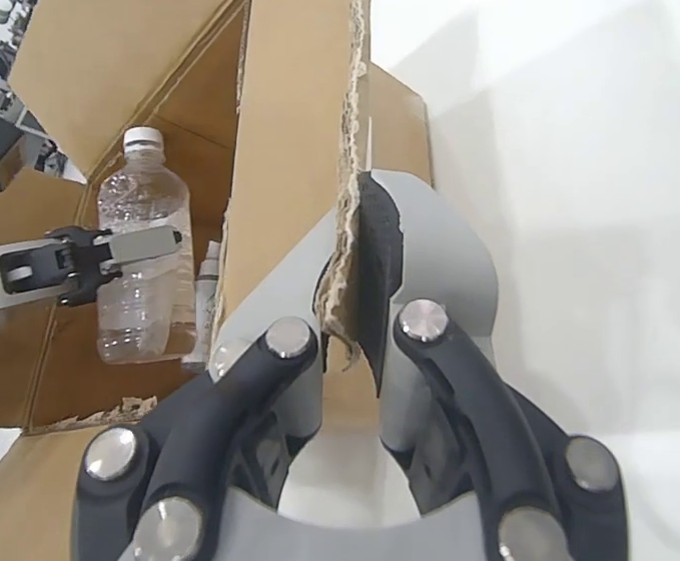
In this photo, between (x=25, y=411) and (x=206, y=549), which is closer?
(x=206, y=549)

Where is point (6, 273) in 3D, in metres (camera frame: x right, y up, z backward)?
(-0.212, 0.004, -0.310)

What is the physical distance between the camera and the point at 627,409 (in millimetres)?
218

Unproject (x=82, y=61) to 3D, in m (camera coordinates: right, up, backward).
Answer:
(-0.200, 0.166, -0.353)

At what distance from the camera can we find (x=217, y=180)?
44.3cm

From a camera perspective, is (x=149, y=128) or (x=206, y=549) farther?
(x=149, y=128)

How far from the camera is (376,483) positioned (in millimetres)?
319

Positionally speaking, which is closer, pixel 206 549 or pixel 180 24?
pixel 206 549

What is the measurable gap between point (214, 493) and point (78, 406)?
0.402 metres

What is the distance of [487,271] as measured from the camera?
0.095 m

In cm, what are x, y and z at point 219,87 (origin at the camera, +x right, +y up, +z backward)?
(-8.8, 13.6, -32.9)

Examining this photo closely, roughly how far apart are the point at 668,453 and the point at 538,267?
10.6cm

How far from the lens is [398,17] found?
407mm

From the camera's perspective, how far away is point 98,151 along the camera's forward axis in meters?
0.415

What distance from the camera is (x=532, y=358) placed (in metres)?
0.258

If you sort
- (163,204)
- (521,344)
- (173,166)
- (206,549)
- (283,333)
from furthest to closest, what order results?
(173,166)
(163,204)
(521,344)
(283,333)
(206,549)

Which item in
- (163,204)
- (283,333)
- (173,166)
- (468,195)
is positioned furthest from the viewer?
(173,166)

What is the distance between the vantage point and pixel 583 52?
0.262m

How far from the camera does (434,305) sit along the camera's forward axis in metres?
0.084

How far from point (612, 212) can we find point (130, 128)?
33.8 centimetres

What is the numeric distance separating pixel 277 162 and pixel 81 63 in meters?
0.283

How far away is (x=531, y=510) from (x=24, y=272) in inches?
13.48

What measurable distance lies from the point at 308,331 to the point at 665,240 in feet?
0.675
